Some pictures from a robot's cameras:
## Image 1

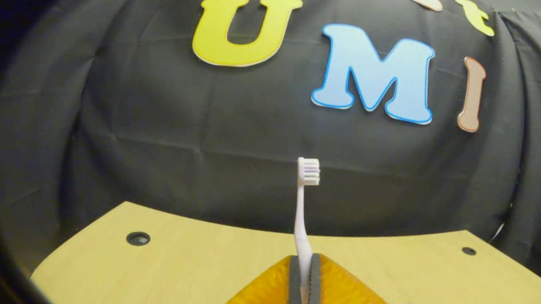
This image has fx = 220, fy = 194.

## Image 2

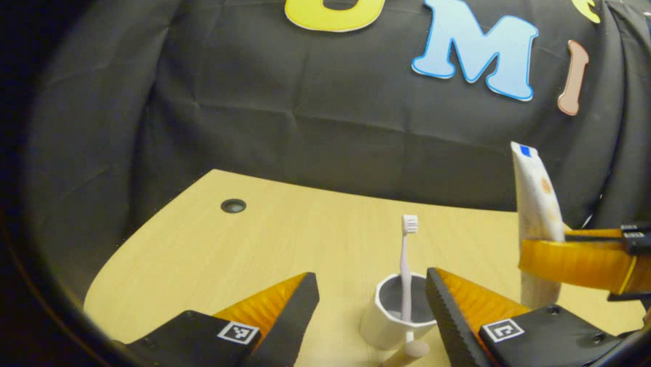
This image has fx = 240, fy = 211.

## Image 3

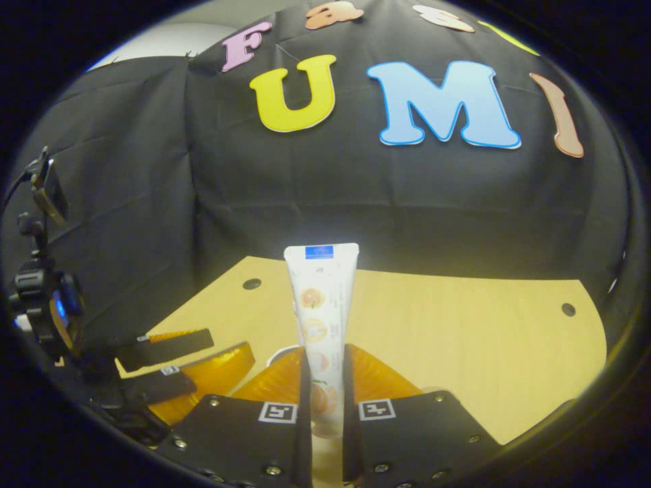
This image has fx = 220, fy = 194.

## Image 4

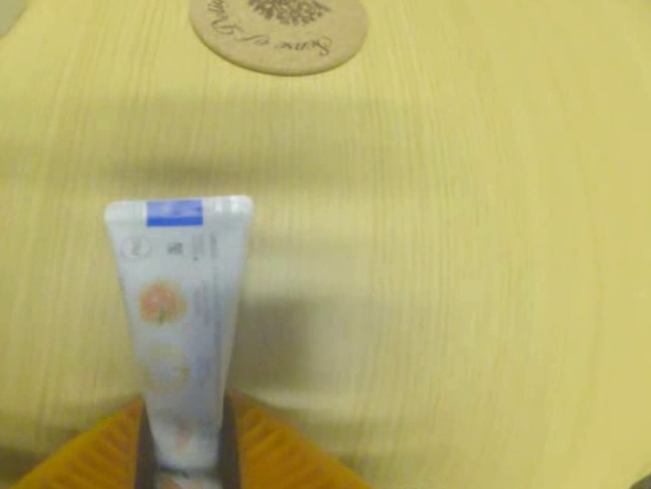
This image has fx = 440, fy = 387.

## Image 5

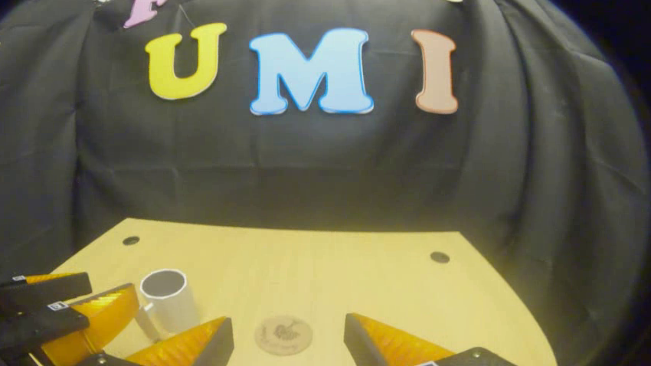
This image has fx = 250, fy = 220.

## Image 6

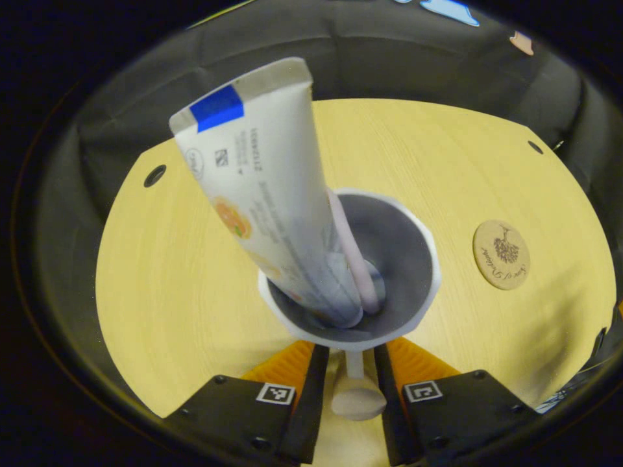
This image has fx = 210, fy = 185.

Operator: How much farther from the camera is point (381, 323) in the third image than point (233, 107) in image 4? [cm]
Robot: 21.1 centimeters
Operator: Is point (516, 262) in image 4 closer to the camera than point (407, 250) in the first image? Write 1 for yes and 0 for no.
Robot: 1
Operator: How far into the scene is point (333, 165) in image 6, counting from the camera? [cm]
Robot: About 24.3 centimeters
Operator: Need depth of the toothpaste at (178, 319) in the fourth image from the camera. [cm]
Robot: About 10.2 centimeters
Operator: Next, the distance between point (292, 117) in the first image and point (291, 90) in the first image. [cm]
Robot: About 7.6 centimeters
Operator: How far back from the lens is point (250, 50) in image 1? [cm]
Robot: About 49.3 centimeters
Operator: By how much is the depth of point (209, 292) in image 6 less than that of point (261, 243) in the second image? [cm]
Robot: 21.6 centimeters
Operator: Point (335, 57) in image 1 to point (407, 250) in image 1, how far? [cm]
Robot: About 60.4 centimeters
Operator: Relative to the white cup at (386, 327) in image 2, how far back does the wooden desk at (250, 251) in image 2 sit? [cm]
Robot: About 18.1 centimeters
